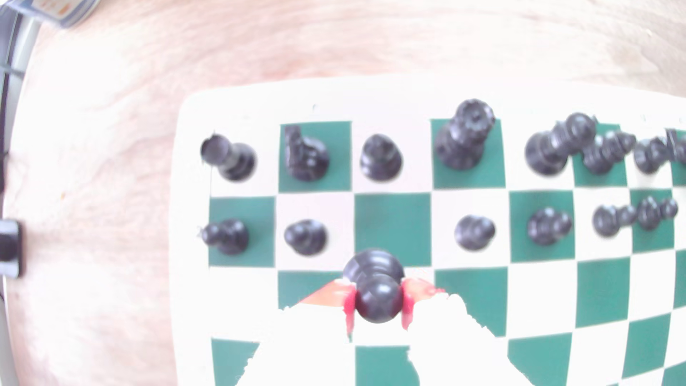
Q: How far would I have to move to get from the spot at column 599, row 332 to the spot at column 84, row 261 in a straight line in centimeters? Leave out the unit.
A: 30.6
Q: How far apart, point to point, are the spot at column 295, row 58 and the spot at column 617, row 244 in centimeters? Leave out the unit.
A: 20.2
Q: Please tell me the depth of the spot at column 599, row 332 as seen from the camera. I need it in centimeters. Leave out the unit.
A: 19.2
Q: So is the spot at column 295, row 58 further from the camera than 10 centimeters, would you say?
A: yes
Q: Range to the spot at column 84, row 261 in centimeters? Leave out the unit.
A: 22.5
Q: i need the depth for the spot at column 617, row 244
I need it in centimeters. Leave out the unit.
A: 19.7
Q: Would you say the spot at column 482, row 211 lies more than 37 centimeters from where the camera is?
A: no
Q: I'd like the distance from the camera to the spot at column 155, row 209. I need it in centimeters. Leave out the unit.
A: 22.3
